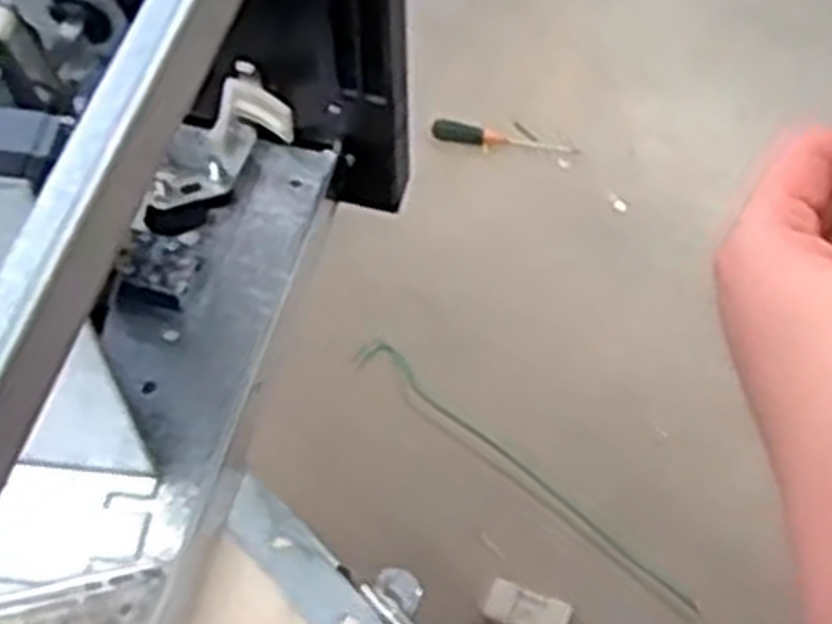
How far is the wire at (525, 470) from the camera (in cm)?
97.0
